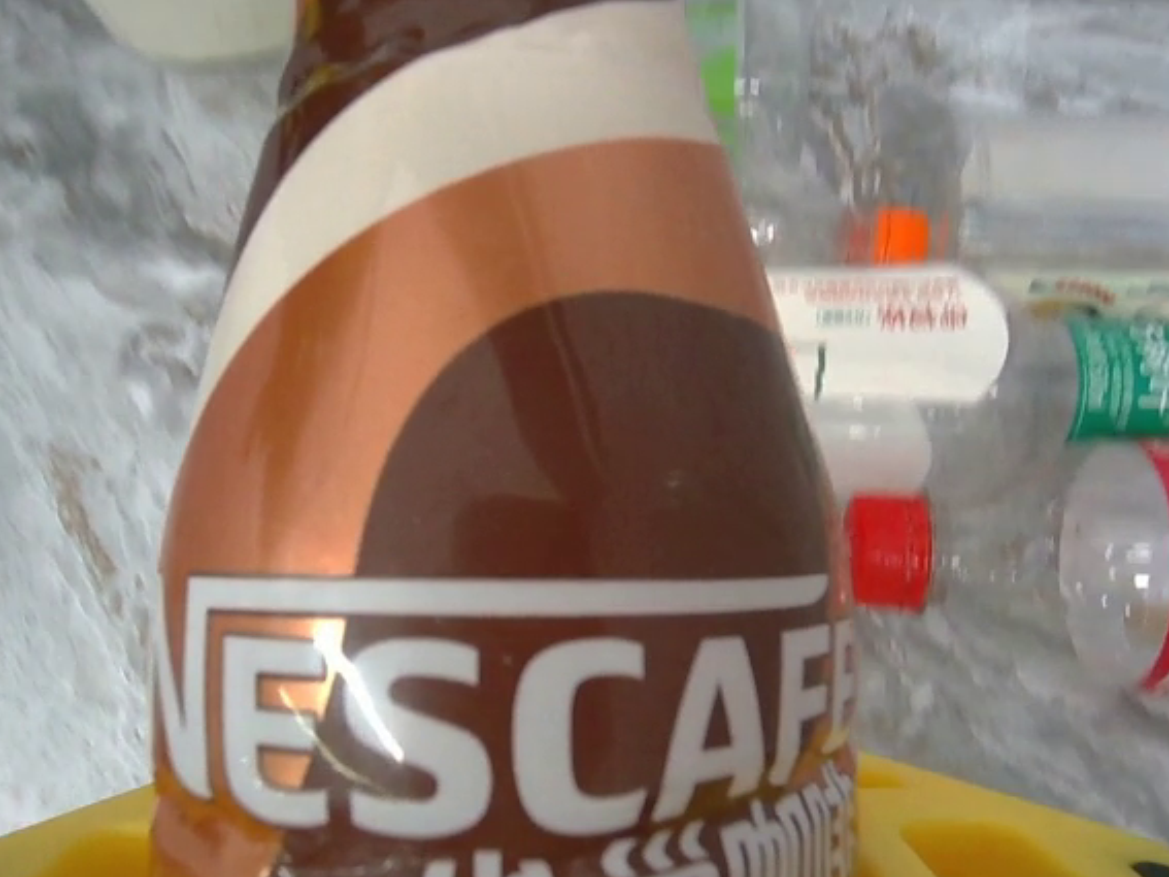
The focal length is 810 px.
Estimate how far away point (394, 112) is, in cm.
5.8
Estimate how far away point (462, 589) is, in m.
0.050
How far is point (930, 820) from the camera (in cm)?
7.0
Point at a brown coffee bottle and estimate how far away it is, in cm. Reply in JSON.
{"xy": [506, 661], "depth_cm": 5.0}
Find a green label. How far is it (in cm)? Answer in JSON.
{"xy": [1134, 362], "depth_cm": 20.2}
